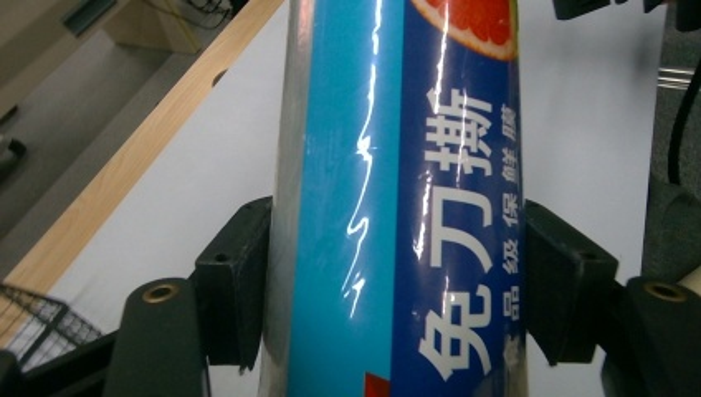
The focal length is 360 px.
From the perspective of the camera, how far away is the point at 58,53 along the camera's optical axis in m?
1.12

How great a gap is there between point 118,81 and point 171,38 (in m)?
0.34

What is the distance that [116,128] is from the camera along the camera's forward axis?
4.754 ft

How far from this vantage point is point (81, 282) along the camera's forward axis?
36.4cm

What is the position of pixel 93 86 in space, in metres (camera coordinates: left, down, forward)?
(1.176, -0.512, 1.625)

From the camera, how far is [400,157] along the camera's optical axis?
63 millimetres

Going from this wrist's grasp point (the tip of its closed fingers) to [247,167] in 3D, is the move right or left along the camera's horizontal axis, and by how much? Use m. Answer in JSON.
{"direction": "left", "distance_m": 0.124}

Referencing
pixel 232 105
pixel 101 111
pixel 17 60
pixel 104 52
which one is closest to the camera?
pixel 232 105

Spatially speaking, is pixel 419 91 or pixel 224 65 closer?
pixel 419 91

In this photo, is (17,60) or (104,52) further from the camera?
(104,52)

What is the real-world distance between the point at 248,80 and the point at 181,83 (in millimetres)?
131

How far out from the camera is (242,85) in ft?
1.54

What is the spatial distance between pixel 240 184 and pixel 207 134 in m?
0.10

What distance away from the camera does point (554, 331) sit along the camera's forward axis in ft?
0.24

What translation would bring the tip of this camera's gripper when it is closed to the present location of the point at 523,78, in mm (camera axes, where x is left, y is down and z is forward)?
(-174, -136, 267)

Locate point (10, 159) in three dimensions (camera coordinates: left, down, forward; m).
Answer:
(1.383, -0.160, 1.450)

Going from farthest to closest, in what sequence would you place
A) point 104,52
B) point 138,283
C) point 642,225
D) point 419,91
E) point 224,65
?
point 104,52 → point 224,65 → point 138,283 → point 642,225 → point 419,91

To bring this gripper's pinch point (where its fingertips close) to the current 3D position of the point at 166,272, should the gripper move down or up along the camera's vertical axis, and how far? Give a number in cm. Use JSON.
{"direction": "down", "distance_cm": 6.4}

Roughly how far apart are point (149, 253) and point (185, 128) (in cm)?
16.9

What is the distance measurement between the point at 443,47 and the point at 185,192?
384 millimetres

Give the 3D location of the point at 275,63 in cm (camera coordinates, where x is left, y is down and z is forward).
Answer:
(10.1, -18.1, 47.9)

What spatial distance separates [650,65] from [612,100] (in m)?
0.06

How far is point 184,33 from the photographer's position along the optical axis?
146.5 cm

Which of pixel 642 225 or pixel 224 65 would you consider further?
pixel 224 65

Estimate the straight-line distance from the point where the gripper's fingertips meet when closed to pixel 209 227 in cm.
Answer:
29.5

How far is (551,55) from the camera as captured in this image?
38.8 cm

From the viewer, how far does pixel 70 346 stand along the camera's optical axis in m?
0.33
